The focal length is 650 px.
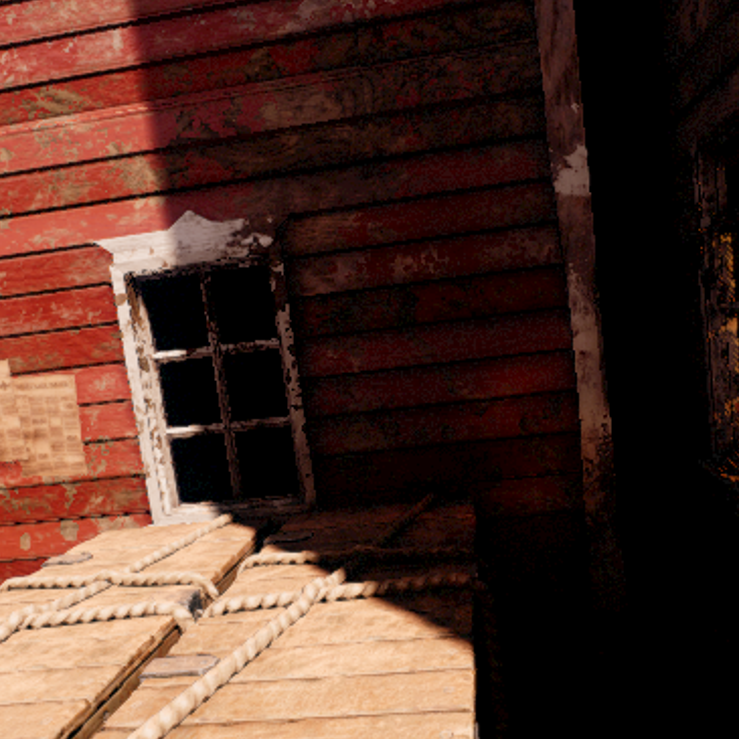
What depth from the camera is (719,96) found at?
8.64ft

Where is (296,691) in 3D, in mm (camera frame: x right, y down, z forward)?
(-193, 872, 1734)

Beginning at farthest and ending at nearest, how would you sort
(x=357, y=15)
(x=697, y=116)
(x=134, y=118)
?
(x=134, y=118) → (x=357, y=15) → (x=697, y=116)

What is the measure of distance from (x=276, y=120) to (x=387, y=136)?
0.58 metres

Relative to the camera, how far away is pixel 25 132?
363 cm

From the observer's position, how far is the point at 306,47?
11.0 feet

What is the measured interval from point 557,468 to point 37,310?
2965mm

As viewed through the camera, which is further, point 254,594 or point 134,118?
point 134,118

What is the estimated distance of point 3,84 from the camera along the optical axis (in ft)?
11.9

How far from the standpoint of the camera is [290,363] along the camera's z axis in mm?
3461

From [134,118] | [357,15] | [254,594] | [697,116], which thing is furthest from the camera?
[134,118]

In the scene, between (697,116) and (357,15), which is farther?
(357,15)

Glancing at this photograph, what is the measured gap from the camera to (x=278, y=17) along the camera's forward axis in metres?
3.36

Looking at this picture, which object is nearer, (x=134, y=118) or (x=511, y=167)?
(x=511, y=167)

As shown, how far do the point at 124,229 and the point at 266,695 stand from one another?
2.67 metres

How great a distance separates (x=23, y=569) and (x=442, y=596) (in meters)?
2.86

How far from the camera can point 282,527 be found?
324cm

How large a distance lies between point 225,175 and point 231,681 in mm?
2524

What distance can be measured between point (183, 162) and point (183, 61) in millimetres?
507

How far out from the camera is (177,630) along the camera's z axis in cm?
240

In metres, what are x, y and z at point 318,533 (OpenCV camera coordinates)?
(-0.24, 0.79, 3.09)

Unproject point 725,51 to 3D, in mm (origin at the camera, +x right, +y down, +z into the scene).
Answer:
(1408, -1248, 2514)

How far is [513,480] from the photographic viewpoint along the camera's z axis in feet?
11.1
